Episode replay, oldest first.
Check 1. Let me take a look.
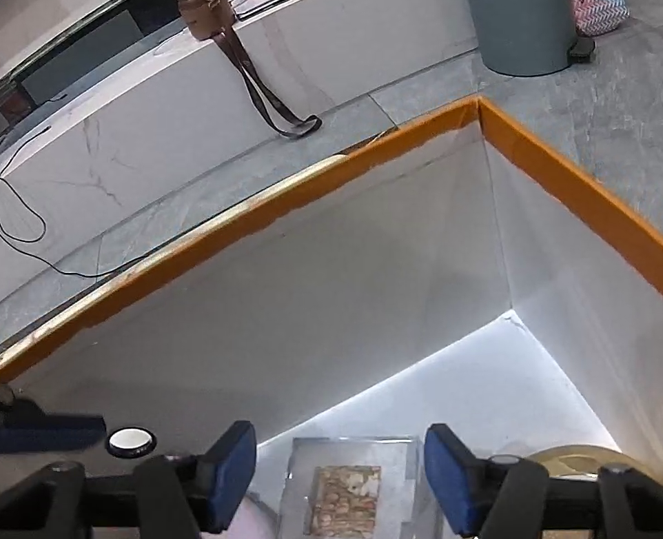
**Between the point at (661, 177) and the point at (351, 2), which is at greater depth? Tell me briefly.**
Probably the point at (351, 2).

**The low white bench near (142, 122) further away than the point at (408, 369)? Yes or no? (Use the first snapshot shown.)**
yes

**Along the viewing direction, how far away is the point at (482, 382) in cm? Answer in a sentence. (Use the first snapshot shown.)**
It's about 21.0 cm away.

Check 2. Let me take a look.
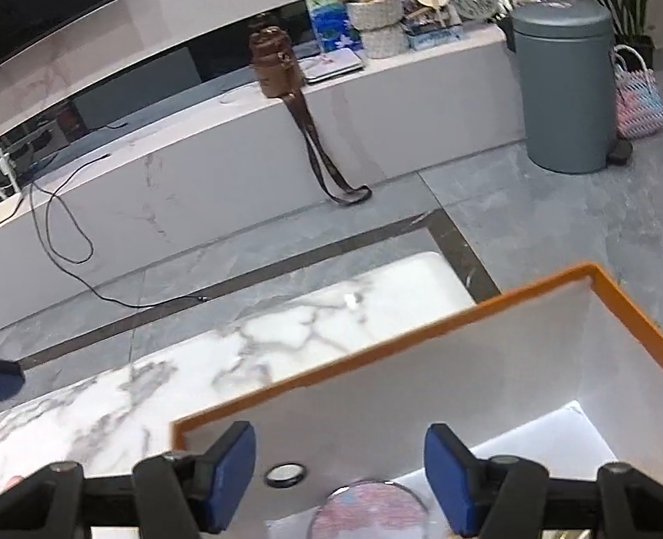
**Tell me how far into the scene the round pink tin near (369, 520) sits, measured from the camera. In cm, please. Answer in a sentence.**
That's 25.9 cm.

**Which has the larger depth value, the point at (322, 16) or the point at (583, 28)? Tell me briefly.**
the point at (322, 16)

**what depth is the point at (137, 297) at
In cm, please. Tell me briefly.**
Close to 129.5 cm.

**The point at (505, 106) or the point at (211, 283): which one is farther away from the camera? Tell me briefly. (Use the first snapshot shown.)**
The point at (505, 106), I'd say.

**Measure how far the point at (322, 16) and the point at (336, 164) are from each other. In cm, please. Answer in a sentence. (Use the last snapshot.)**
The distance is about 42.6 cm.

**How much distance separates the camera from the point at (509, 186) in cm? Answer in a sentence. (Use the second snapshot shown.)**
Its depth is about 119.4 cm.

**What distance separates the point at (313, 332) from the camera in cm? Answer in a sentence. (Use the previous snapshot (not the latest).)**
It's 19.4 cm away.

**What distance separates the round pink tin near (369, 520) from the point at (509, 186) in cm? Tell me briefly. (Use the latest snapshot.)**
Somewhere around 107.6 cm.

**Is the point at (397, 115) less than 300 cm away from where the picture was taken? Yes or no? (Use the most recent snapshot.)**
yes

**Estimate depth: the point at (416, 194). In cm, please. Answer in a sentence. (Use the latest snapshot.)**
I'd say 127.5 cm.

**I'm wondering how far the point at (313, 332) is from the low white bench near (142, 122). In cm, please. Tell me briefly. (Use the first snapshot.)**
approx 111.4 cm

